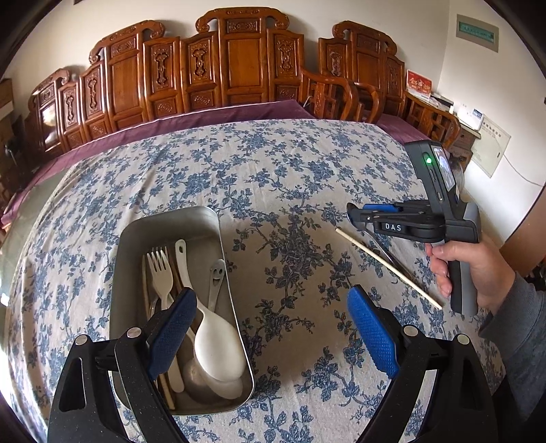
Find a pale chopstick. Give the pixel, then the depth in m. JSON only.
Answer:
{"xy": [390, 268], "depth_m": 0.242}

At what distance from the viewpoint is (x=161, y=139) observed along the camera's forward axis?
0.472 metres

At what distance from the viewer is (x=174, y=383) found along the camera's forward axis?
5.62 inches

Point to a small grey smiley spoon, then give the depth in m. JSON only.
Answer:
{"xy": [216, 273], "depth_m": 0.232}

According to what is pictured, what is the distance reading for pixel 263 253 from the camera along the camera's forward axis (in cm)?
25.5

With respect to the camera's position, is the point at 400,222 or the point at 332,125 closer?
the point at 400,222

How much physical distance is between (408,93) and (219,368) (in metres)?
1.748

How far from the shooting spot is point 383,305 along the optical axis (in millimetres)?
212

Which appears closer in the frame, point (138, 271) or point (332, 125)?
point (138, 271)

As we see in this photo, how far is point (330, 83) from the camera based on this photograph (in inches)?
27.62

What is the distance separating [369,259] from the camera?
0.834 feet

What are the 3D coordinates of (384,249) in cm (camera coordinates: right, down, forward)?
(15.6, 2.5, 26.4)

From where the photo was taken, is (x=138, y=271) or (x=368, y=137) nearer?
(x=138, y=271)

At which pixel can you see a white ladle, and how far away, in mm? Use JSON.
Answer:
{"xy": [218, 344], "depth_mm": 152}

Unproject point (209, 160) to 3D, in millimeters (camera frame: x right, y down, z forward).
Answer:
(-128, -144, 394)

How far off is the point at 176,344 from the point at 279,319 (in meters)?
0.138

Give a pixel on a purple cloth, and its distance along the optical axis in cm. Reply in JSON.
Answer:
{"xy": [191, 119], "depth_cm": 84.6}

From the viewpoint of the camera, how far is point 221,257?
0.246m

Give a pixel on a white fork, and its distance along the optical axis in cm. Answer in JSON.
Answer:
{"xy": [160, 269], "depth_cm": 20.6}

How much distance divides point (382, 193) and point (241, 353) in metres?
0.349

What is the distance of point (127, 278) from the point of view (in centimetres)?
18.7

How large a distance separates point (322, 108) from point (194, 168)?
74.5cm
